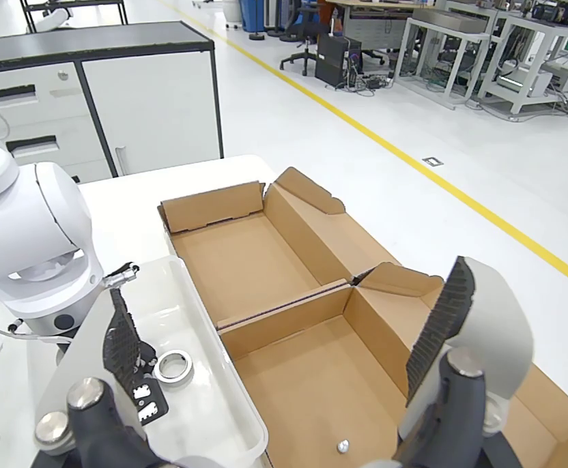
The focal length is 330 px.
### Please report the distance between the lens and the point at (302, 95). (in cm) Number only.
340.8

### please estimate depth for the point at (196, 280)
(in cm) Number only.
56.9

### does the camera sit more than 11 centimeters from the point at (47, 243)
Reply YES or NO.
YES

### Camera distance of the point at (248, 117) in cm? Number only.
293.5

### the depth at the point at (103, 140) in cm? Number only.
106.9

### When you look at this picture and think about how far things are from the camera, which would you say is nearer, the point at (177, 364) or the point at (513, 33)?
point at (177, 364)

